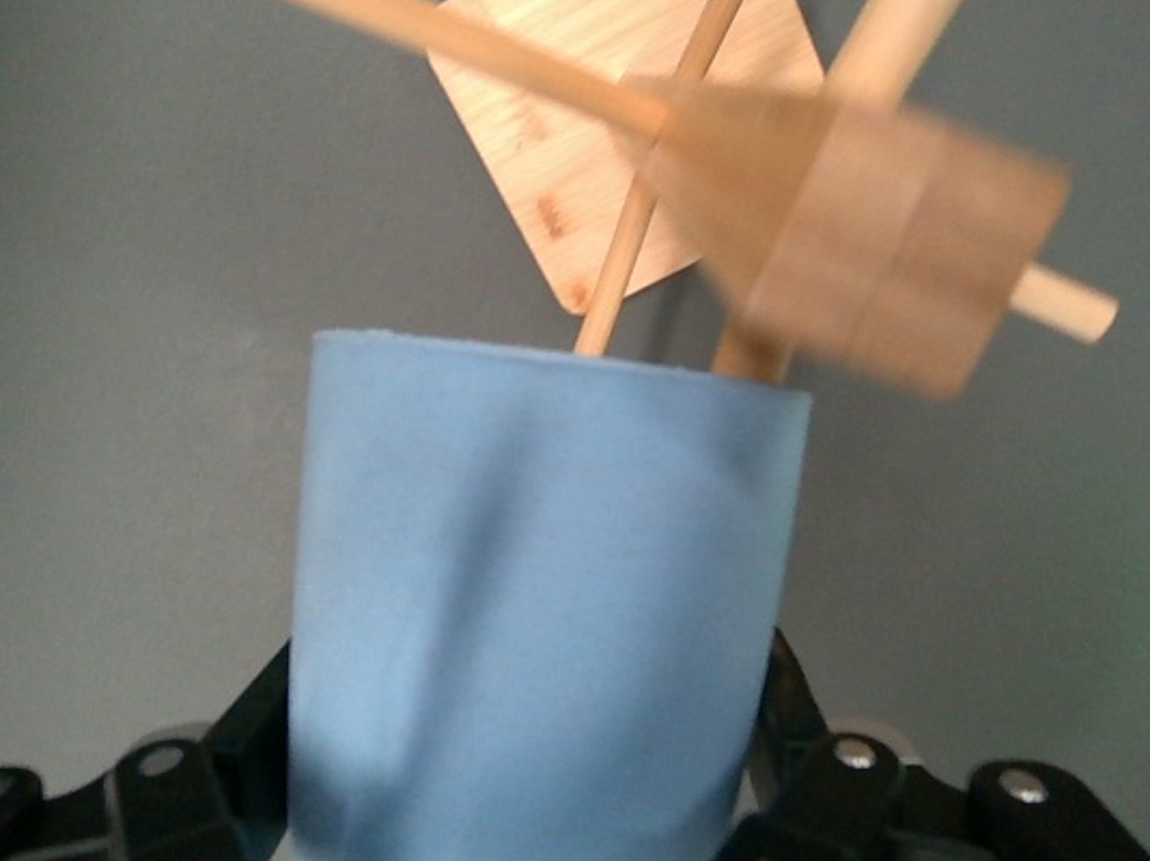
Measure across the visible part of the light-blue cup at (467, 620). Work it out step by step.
Physical size: about 6.9 cm
Endpoints: (296, 606), (766, 645)
Size in pixels = sqrt((766 - 296)^2 + (645 - 606)^2) = 472 px
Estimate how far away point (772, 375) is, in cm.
11.6
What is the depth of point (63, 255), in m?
0.425
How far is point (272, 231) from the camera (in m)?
0.421
